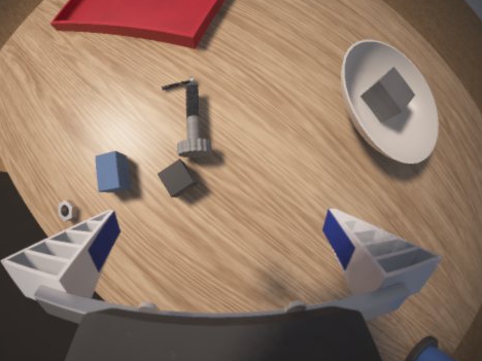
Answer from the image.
Prompt: If I want the fingers aimed exactly at the bolt located at (193, 128), how do I shift them without going forward? Report lengths in centimetres.
Response: left: 3, then up: 1

Prompt: Up or down in the image to point at the block located at (388, 96)?
Response: up

Prompt: Along the gripper's forward direction, how far do the fingertips have left to the block located at (112, 172)? Report lengths in centimetres. Number only.
Response: 13

Prompt: How far ahead of your fingertips is the bolt located at (178, 83), counting only the way the gripper faces? Report lengths in centimetres. Number only.
Response: 21

Prompt: How far forward must the end effector still travel before its fingertips draw level with the cube located at (177, 178)? Report lengths in centimetres. Number only.
Response: 13

